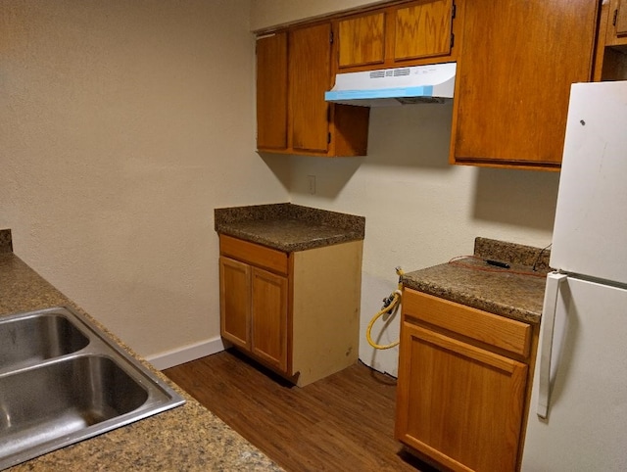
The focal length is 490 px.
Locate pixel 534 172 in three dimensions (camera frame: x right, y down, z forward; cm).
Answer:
(100, -29, 223)

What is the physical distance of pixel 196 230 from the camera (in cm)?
313

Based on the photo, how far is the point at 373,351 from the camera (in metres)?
3.13

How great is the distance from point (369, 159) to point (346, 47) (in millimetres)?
665

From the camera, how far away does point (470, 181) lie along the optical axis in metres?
2.47

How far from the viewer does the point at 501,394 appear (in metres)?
1.84

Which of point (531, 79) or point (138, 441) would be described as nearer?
point (138, 441)

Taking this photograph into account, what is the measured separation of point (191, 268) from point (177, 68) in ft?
4.02

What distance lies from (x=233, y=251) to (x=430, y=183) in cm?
129

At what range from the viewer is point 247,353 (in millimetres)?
3195

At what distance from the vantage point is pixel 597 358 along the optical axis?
1.52m

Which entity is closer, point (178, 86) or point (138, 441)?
point (138, 441)

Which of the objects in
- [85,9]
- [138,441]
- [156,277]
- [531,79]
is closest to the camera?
[138,441]

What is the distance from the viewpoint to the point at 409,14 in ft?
7.59

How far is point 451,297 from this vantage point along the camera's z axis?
6.40 ft

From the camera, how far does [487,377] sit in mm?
1878

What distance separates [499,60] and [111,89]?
197cm

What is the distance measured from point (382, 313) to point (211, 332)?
1.21 meters

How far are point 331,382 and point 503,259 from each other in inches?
50.6

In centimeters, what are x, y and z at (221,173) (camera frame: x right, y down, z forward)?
(-59, -40, 319)

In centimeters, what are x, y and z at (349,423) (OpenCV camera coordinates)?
(19, 98, 258)

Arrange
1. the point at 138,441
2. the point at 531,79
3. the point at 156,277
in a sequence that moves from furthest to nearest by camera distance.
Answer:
the point at 156,277, the point at 531,79, the point at 138,441

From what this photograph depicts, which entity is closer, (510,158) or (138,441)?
(138,441)
